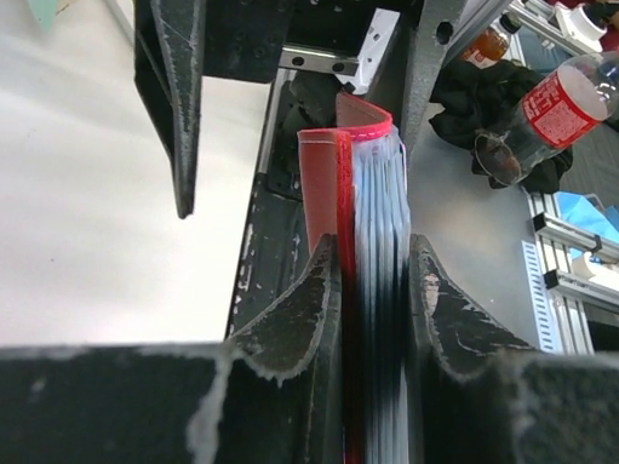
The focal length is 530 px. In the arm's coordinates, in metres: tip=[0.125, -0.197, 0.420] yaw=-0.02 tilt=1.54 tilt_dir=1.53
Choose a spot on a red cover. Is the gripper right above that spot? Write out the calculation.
Red cover: at (332, 161)
Spot straight below the gripper: (127, 460)
Gap right in the picture ≈ -0.023 m, ignoring height (the point only appears right of the landing spot because of the viewpoint)
Gap up in the picture ≈ 0.008 m
Picture right, in the arm's axes = (cos(yaw), sin(yaw)) = (cos(-0.02), sin(-0.02)) = (1.000, -0.020)
Picture up, in the arm's axes = (-sin(yaw), cos(yaw)) = (0.020, 1.000)
Move = gap right × picture right + gap up × picture up = -0.023 × (1.000, -0.020) + 0.008 × (0.020, 1.000) = (-0.023, 0.008) m
Goal = tip + move = (0.125, -0.197) + (-0.023, 0.008) = (0.102, -0.189) m
Distance to move = √((-0.023)² + 0.008²) = 0.024 m
Lined up (within 0.02 m)? 0.024 ≥ 0.02, so no
